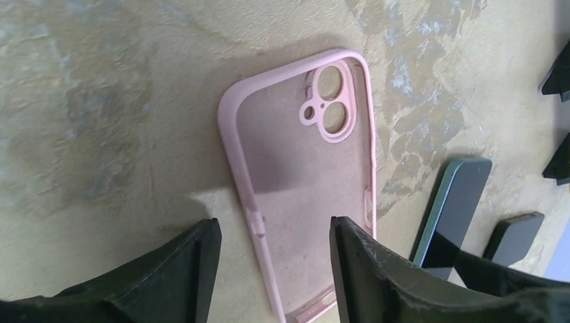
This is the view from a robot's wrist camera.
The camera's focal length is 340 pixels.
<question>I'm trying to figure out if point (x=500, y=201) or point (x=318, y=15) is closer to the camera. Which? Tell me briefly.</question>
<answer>Closer: point (x=318, y=15)</answer>
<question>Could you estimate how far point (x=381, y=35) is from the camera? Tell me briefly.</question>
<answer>It's 173 millimeters away.</answer>
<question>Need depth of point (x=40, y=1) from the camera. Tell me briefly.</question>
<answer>It's 95 millimeters away.</answer>
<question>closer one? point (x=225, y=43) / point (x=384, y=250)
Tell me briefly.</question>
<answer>Point (x=384, y=250) is in front.</answer>
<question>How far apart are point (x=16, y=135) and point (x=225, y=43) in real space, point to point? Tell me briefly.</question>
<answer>approx 73 millimeters</answer>
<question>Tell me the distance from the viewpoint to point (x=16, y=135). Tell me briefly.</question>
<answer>101 millimeters, roughly.</answer>
